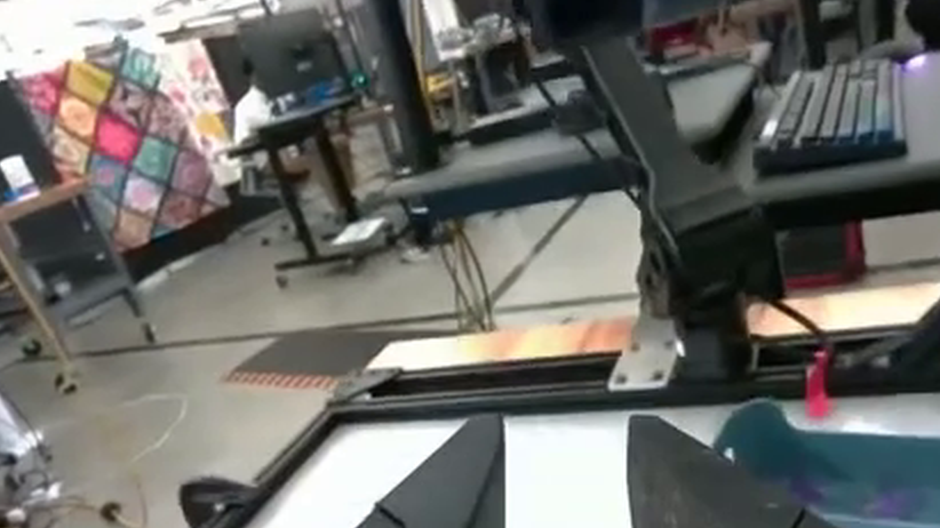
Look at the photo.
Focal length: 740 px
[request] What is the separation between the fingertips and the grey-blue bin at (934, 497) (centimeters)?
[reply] 38.2
